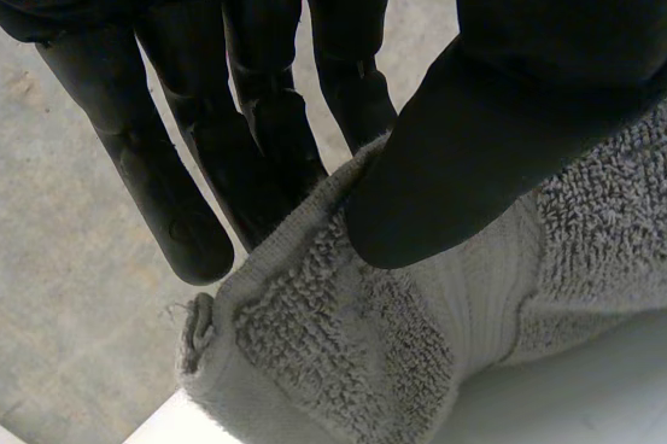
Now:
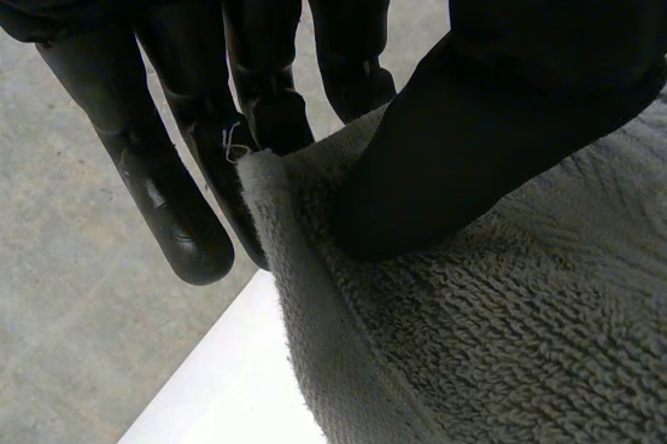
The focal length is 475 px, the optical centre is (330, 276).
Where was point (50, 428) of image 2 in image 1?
[80, 420]
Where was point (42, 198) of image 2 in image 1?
[106, 250]
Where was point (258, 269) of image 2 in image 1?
hidden
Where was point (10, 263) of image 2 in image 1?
[74, 294]
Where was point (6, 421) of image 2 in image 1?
[49, 411]
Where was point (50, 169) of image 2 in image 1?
[114, 230]
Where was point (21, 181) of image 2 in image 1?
[93, 236]
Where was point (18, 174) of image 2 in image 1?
[92, 231]
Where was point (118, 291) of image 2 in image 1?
[148, 322]
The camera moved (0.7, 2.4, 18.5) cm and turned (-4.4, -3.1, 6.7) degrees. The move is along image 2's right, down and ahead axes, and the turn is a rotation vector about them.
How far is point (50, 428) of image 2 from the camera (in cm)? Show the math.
Same point in image 1: (80, 420)
Lens distortion: small
Without the rotation = (80, 420) rotated by (4.4, 3.1, -6.7) degrees = (132, 403)
Shift in x = 132 - 50 = 82 px
Pixels from centre = 132 - 330 = -198 px
Depth = (focal length × move right - pixels from centre × move ahead) / shift = (475 × 0.7 - (-198) × 18.5) / 82 = (332.5 - (-3663)) / 82 = 3995.5 / 82 = 48.7 cm
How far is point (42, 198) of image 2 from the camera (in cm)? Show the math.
Same point in image 1: (106, 250)
Lens distortion: small
Without the rotation = (106, 250) rotated by (4.4, 3.1, -6.7) degrees = (132, 239)
Shift in x = 132 - 42 = 90 px
Pixels from centre = 132 - 330 = -198 px
Depth = (focal length × move right - pixels from centre × move ahead) / shift = (475 × 0.7 - (-198) × 18.5) / 90 = (332.5 - (-3663)) / 90 = 3995.5 / 90 = 44.4 cm
